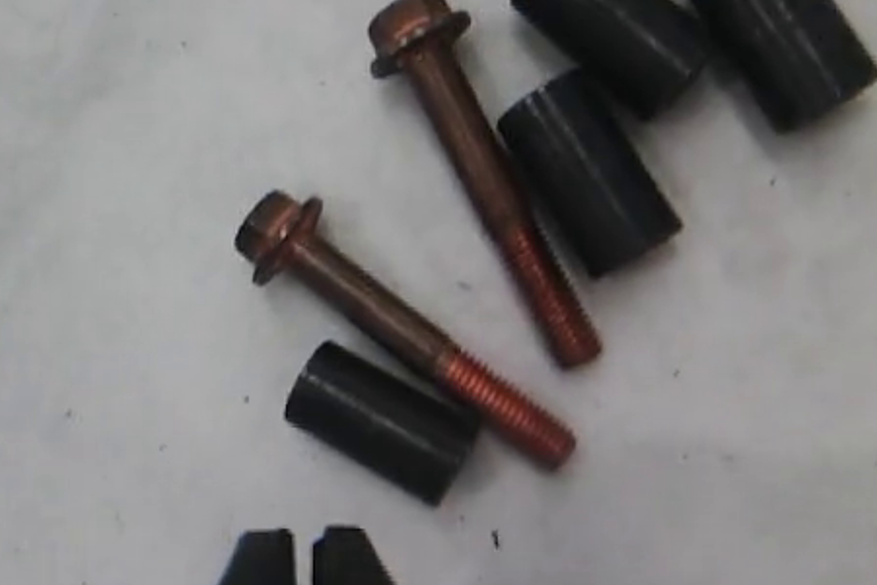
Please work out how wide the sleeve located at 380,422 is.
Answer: 17 millimeters.
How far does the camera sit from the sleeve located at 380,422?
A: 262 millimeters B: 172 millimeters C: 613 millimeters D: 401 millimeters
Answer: B
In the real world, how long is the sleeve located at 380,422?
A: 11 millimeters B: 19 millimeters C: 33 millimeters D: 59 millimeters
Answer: C
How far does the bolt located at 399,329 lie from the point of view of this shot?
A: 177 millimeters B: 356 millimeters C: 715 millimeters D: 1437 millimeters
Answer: A
